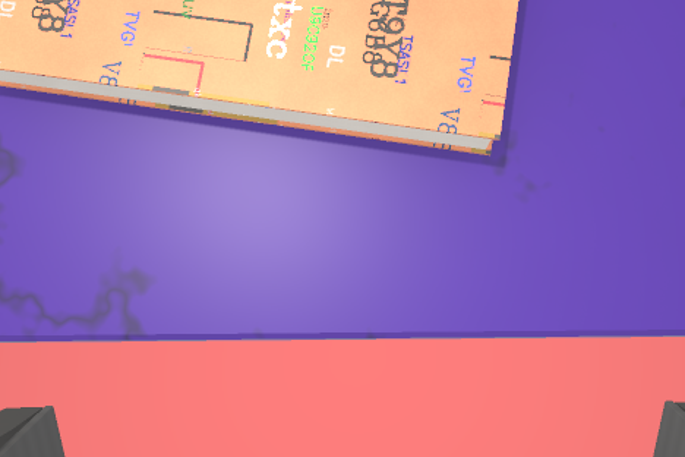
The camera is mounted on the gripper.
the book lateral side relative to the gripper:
left
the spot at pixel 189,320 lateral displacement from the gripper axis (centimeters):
left: 5.9
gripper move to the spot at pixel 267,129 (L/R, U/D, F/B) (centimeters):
left: 3.3 / up: 4.7 / forward: 12.1
